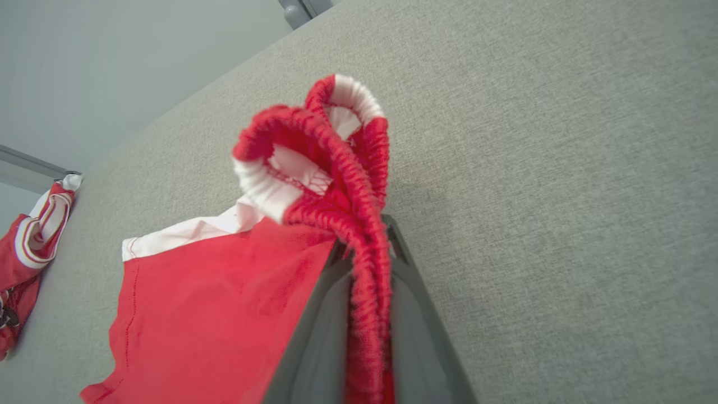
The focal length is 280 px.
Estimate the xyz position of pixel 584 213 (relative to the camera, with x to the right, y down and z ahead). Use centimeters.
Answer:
(11.4, 0.6, 13.7)

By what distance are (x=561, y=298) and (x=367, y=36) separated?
25.2cm

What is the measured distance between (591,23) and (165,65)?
0.847 metres

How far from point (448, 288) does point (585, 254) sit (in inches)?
2.67

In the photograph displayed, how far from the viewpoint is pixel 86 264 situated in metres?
0.328

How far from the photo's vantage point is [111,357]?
0.251 meters

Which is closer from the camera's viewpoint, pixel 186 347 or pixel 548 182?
pixel 548 182

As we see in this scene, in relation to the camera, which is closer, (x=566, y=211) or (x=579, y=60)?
(x=566, y=211)

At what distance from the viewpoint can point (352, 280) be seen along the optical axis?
0.251 feet

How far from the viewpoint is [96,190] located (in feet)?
1.318

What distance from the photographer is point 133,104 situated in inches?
29.84

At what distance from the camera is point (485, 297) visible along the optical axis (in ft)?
0.472

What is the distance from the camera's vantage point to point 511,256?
0.474ft

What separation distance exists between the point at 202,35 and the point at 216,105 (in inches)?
17.71

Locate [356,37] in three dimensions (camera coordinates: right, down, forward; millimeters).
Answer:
(-2, -155, 261)

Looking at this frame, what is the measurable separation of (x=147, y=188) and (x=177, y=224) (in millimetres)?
122

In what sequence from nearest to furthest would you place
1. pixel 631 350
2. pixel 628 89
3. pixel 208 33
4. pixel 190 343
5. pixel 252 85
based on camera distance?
pixel 631 350, pixel 628 89, pixel 190 343, pixel 252 85, pixel 208 33

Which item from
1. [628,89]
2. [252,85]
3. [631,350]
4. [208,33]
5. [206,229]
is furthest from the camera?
[208,33]

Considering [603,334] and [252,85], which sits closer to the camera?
[603,334]

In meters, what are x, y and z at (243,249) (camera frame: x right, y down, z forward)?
(-0.087, 0.037, 0.210)

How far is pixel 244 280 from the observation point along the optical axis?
201 millimetres

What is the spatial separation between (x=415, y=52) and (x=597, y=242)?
179 millimetres

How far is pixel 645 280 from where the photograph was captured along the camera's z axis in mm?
120
